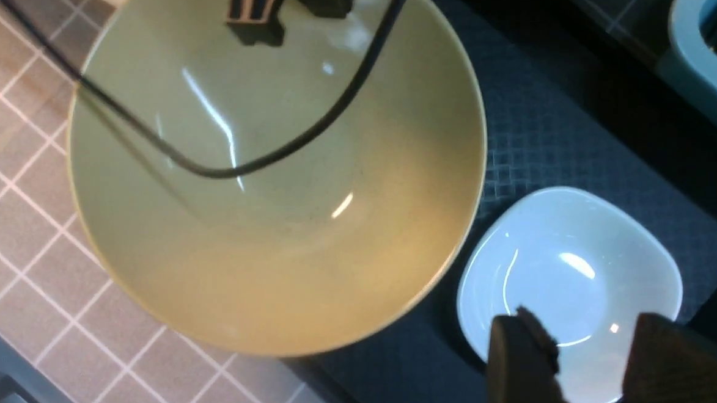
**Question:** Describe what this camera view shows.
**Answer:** A large, glossy yellowish bowl and a smaller white dish sit on a dark, textured surface, with brown tiles visible at the left. A dark cable hangs across the larger bowl, and blurry dark gripper parts show at the top and bottom edges. Part of a light blue object is visible in the top right corner.

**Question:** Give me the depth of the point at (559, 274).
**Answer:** About 37.3 centimetres

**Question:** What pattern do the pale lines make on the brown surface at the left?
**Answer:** A grid of square tiles

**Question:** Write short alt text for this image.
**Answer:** Large yellowish bowl and small white dish seen from above

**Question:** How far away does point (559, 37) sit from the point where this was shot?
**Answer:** About 39.0 centimetres

